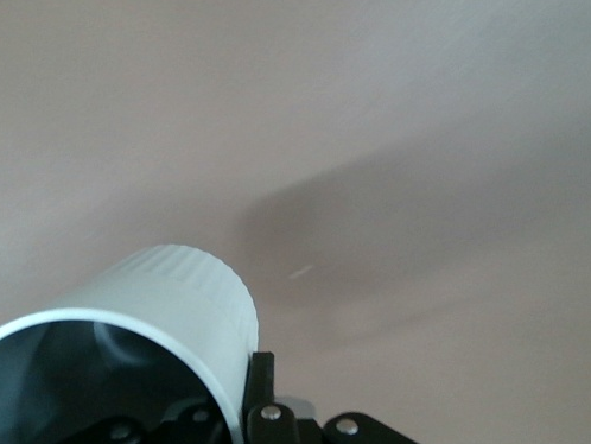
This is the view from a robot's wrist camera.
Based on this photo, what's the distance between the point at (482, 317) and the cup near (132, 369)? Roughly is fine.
213 mm.
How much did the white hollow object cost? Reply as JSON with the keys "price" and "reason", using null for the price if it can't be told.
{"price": null, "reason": "The photo doesn't show what it cost, so I can't tell."}
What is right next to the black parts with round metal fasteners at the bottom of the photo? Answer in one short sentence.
A white, hollow, round object with a ridged end is right next to them.
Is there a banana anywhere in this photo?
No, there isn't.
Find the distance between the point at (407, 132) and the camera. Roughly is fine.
274 mm.
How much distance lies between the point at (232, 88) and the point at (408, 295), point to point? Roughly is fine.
168 mm.
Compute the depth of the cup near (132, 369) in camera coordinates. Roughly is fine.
193 mm.
